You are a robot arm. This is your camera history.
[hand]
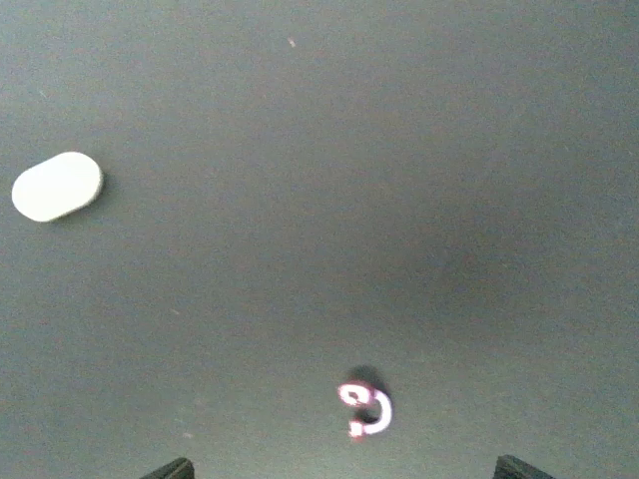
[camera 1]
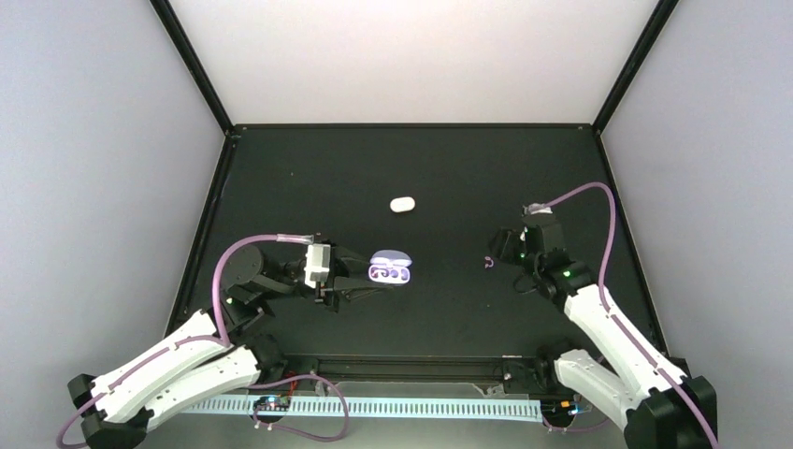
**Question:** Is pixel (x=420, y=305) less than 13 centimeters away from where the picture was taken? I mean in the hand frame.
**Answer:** no

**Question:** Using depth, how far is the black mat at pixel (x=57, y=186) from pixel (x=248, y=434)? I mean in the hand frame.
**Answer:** Around 22.4 centimeters, point to point.

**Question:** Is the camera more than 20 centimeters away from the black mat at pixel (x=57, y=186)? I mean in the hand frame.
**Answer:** yes

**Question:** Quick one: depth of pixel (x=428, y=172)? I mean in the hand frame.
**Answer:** Close to 24.9 centimeters.

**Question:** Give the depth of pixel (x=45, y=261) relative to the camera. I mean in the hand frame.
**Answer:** Estimated at 32.5 centimeters.

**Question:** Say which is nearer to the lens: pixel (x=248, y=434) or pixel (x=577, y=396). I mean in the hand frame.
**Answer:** Pixel (x=577, y=396) is the nearer one.

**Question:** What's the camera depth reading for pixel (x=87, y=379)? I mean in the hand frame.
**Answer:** Pixel (x=87, y=379) sits about 27.6 centimeters away.

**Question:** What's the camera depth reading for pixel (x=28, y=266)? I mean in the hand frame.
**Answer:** 32.9 centimeters, roughly.

